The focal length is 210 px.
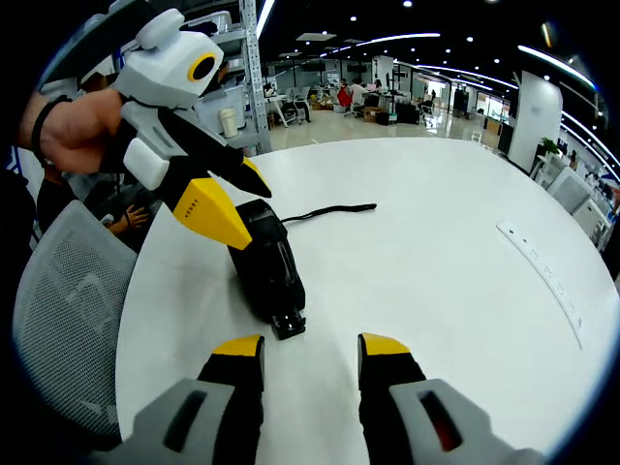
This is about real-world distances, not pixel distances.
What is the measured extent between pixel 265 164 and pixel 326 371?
0.426 meters

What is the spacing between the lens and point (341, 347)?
151mm

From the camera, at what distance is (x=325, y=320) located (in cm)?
17.0

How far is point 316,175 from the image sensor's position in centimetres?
37.2

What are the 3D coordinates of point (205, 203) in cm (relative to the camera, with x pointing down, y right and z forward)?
(-1.9, -5.8, 9.9)

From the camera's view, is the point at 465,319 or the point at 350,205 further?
the point at 350,205

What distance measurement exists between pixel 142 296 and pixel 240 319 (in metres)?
0.152

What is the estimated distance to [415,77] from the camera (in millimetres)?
3747

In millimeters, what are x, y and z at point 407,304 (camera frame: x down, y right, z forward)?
(62, 89, 173)

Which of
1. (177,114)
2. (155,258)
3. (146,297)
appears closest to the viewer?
(177,114)

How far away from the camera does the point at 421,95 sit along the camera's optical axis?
4019mm

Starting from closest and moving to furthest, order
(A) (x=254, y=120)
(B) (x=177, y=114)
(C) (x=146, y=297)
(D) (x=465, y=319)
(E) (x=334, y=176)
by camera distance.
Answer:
1. (B) (x=177, y=114)
2. (D) (x=465, y=319)
3. (C) (x=146, y=297)
4. (E) (x=334, y=176)
5. (A) (x=254, y=120)

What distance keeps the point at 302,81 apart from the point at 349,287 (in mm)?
6162

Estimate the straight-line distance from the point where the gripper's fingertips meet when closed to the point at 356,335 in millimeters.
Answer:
49

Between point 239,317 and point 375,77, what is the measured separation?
20.414 ft

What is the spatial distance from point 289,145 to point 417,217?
2.974 m

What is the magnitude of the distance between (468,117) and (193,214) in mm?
6910

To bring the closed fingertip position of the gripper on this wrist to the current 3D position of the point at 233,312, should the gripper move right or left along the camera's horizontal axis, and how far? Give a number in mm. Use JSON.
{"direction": "left", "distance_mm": 81}

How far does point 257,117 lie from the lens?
0.785 meters

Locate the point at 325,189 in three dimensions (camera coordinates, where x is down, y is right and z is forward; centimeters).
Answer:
(-8.3, 1.9, 33.2)

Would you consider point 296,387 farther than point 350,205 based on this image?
No

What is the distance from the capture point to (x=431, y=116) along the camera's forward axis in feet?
12.543

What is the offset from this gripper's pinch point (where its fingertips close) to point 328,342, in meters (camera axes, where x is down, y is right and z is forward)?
(0.023, 0.009, 0.029)

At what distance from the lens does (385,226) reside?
0.256 m

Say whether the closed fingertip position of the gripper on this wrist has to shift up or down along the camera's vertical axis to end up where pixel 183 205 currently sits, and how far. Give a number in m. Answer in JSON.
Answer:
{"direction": "up", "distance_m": 0.081}

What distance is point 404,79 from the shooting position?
151.18 inches

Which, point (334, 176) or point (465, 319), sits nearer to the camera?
point (465, 319)
